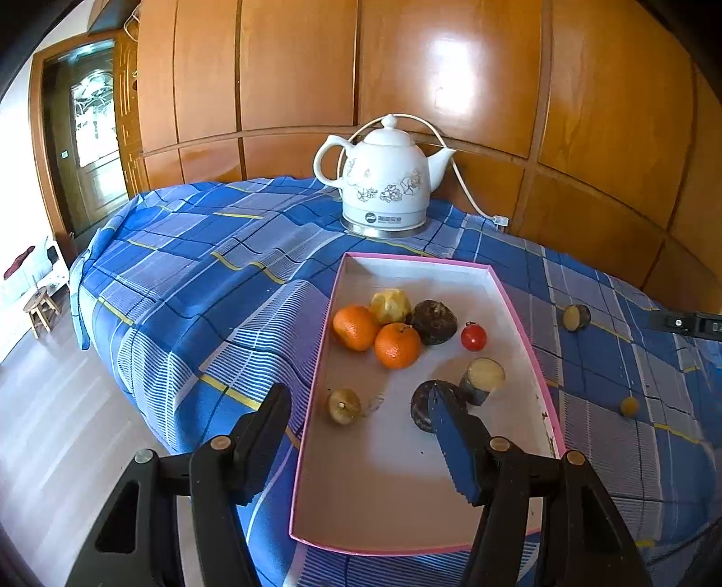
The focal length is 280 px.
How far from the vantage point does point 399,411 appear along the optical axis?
0.208m

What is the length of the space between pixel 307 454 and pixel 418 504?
8.3 centimetres

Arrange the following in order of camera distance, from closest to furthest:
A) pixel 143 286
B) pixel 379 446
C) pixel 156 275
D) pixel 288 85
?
1. pixel 379 446
2. pixel 143 286
3. pixel 156 275
4. pixel 288 85

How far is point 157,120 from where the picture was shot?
27.76 inches

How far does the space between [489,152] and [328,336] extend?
1.632 feet

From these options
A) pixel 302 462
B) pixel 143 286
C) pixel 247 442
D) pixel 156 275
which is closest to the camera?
pixel 247 442

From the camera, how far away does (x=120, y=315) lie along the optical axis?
28.4 cm

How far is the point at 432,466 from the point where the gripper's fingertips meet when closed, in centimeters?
10.1

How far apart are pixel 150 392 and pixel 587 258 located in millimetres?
789

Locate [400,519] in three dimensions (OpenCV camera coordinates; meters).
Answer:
(0.027, 0.134, 0.145)

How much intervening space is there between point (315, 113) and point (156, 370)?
2.076 ft

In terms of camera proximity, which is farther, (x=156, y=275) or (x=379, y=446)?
(x=156, y=275)

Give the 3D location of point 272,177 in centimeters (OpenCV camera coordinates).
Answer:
(-24.8, -39.6, 70.6)

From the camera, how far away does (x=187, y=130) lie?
0.695 meters

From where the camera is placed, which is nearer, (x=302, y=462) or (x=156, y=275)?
(x=302, y=462)

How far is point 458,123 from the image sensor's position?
43.2cm

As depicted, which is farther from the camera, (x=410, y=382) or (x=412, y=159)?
(x=412, y=159)

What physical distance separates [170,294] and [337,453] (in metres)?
0.282

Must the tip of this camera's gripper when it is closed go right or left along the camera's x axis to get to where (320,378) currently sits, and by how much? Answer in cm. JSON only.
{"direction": "left", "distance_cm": 2.9}

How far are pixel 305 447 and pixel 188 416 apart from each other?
4.62 inches

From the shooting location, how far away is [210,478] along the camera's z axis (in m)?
0.056

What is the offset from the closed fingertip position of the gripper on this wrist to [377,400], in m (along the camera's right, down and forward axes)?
(0.015, 0.034, 0.086)

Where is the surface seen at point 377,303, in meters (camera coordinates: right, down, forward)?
(0.019, -0.011, 0.276)

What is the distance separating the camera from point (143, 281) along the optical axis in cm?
34.1

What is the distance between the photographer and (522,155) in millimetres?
411

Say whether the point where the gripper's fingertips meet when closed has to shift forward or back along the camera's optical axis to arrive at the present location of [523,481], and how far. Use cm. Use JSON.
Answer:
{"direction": "back", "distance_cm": 7.6}

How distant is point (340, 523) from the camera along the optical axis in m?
0.142
